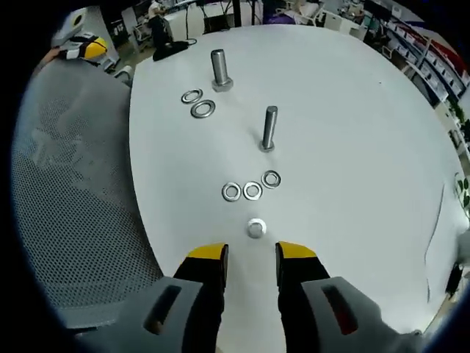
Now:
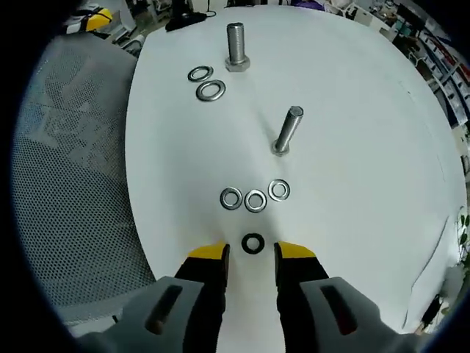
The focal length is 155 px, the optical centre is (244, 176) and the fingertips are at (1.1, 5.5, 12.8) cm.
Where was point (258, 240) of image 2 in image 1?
[259, 225]
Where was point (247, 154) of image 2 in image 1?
[240, 154]
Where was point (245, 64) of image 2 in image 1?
[230, 83]
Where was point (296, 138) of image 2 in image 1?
[279, 135]
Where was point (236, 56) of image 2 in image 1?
[220, 78]
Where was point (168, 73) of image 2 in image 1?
[162, 99]
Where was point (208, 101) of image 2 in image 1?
[202, 118]
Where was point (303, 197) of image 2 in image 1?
[293, 182]
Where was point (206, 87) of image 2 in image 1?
[199, 107]
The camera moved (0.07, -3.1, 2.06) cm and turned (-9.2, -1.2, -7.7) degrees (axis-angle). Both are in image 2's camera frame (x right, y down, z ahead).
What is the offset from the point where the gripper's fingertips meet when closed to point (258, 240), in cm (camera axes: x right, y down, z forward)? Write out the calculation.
Same point in image 1: (259, 225)
Lens distortion: small
With the camera's turn undone = (259, 225) rotated by (9.2, 1.2, 7.7) degrees = (257, 201)
Disparity in y = 201 - 240 = -39 px
Pixels from centre = 201 - 176 = 25 px
Depth = (focal length * move down - pixels from centre * move ahead) / disparity = (155 * (-3.1) - 25 * 2.06) / (-39) = (-480.5 - 51.5) / (-39) = -532 / (-39) = 13.6 cm
Right of the camera ≈ 1.3 cm
Down from the camera ≈ 6.0 cm
From the fingertips = (right, down, depth) - fingertips = (1.3, 6.0, 13.6) - (1.1, 5.5, 12.8) = (0.2, 0.5, 0.8) cm
Would the fingertips close on that exact spot? maybe
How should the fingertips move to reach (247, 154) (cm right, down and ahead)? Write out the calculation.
Same point in image 1: (240, 154)
Lens distortion: small
With the camera's turn undone = (240, 154) rotated by (9.2, 1.2, 7.7) degrees = (248, 128)
Disparity in y = 128 - 154 = -26 px
Pixels from centre = 128 - 176 = -48 px
Depth = (focal length * move down - pixels from centre * move ahead) / disparity = (155 * (-3.1) - (-48) * 2.06) / (-26) = (-480.5 - (-98.88)) / (-26) = -381.62 / (-26) = 14.7 cm
Right of the camera = (x - centre x) * depth / focal length = (247 - 244) * 14.7 / 155 = 0.3 cm
Down from the camera = (y - centre y) * depth / focal length = (154 - 176) * 14.7 / 155 = -2.1 cm
From the fingertips = (right, down, depth) - fingertips = (0.3, -2.1, 14.7) - (1.1, 5.5, 12.8) = (-0.8, -7.6, 1.9) cm
Would the fingertips close on that exact spot? no
